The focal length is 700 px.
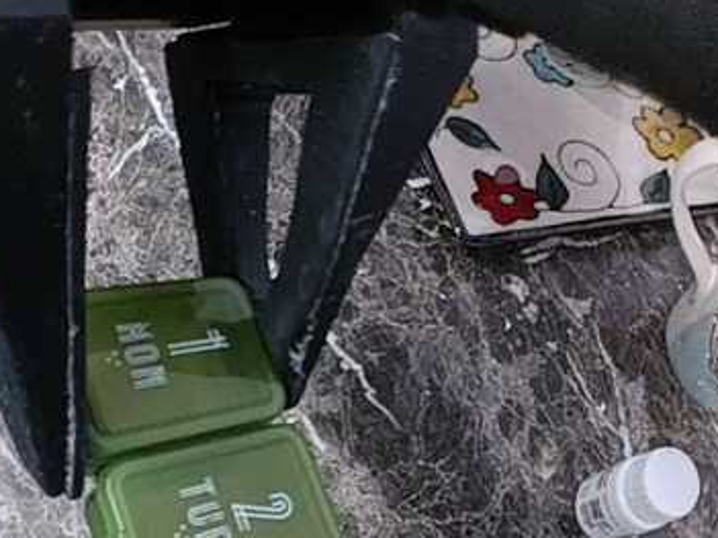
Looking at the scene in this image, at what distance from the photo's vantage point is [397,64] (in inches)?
3.87

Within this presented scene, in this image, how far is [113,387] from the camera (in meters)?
0.102

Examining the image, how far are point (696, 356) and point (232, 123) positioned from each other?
28.4 cm

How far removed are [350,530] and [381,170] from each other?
21.1cm

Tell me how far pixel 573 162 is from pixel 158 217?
9.03 inches

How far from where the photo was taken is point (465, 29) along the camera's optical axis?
10.4cm

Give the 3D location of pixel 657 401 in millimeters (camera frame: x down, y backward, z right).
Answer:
(65, -337, 156)

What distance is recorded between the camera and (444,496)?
0.964 feet

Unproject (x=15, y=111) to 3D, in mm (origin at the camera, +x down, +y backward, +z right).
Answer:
(-16, -63, -34)

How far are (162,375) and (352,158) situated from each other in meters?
0.046

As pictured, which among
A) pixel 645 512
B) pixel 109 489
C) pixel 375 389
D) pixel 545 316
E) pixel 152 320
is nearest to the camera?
pixel 109 489

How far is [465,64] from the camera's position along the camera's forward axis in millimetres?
109

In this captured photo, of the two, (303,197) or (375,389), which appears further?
(375,389)

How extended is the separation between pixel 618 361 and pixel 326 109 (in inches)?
11.14

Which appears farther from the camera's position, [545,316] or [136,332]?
[545,316]

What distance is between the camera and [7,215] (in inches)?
2.72

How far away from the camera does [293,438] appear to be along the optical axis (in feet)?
0.382

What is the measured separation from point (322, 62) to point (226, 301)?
46mm

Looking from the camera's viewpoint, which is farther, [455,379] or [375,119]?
[455,379]

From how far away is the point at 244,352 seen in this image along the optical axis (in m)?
0.121

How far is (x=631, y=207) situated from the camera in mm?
369

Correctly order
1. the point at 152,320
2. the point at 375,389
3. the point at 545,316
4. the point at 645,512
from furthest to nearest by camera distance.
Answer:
1. the point at 545,316
2. the point at 375,389
3. the point at 645,512
4. the point at 152,320

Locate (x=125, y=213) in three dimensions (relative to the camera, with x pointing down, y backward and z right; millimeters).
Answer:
(-28, -329, -113)
